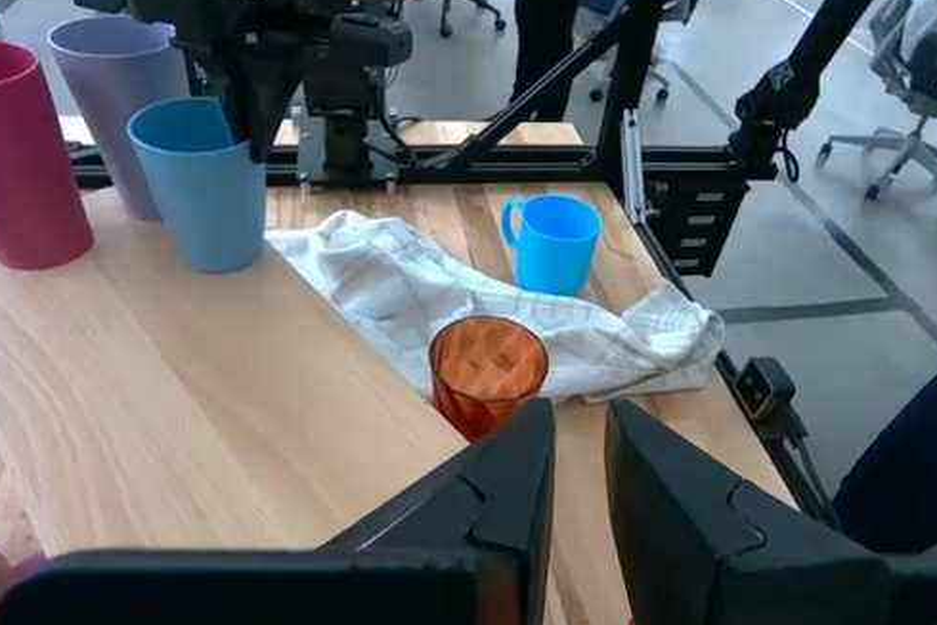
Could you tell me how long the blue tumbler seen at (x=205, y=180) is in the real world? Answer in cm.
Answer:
Around 11.9 cm
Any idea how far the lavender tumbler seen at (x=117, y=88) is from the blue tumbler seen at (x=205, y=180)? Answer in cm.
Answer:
Around 9.1 cm
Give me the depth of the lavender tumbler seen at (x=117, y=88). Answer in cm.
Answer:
Around 40.0 cm
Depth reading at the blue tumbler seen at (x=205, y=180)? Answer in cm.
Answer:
Around 38.8 cm
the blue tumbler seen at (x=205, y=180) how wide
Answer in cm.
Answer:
Around 6.9 cm
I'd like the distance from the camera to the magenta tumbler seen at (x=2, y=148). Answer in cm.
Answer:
Around 36.5 cm
